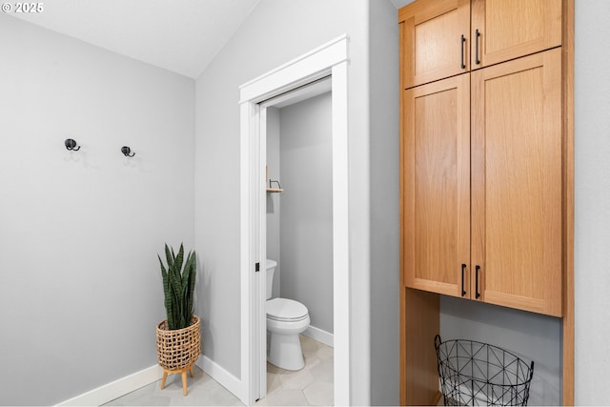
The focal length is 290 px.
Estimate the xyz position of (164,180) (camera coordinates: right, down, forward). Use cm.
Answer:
(-107, -17, 222)

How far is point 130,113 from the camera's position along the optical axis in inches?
80.7

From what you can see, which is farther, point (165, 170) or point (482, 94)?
point (165, 170)

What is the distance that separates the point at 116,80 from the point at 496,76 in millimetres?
2254

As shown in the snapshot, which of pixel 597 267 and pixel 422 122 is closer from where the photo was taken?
pixel 597 267

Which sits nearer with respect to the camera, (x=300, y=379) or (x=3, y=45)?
(x=3, y=45)

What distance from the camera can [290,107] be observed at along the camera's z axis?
3070 mm

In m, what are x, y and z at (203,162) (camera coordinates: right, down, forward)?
(-0.80, -0.32, 2.30)

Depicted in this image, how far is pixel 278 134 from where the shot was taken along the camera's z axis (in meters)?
3.18

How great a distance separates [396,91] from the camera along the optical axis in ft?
4.96

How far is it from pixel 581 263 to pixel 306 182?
2151 mm

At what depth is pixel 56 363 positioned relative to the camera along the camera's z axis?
174 centimetres

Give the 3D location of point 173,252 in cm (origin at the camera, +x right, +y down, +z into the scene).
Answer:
(-101, 38, 225)

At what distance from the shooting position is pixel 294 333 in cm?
221

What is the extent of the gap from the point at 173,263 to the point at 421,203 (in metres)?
1.71

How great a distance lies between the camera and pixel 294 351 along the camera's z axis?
7.53 ft

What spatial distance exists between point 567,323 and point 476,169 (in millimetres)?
676

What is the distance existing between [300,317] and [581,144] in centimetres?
193

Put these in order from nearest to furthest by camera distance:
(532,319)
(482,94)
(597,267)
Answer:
(597,267)
(482,94)
(532,319)

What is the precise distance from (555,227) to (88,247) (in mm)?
2477

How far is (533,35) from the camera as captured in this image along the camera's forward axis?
3.83 feet

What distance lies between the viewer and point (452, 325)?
6.06 ft

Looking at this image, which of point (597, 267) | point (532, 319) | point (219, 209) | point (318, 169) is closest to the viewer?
point (597, 267)
